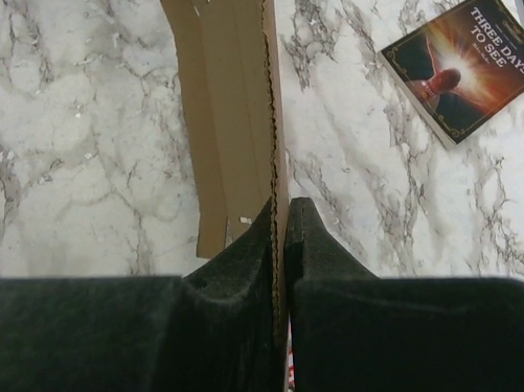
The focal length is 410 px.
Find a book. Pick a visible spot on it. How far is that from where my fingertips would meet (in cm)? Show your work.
Where the fingertips would meet: at (289, 204), depth ≈ 14.9 cm
Book: at (472, 60), depth ≈ 52.4 cm
Forward = object depth - fingertip depth = 52.4 - 14.9 = 37.5 cm
Right of the fingertips ≈ 21.6 cm
Down from the fingertips ≈ -13.8 cm
Total distance = √(forward² + right² + down²) = √(37.5² + 21.6² + (-13.8)²) = 45.4 cm
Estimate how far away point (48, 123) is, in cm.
40.1
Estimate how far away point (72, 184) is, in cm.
39.3
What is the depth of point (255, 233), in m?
0.10
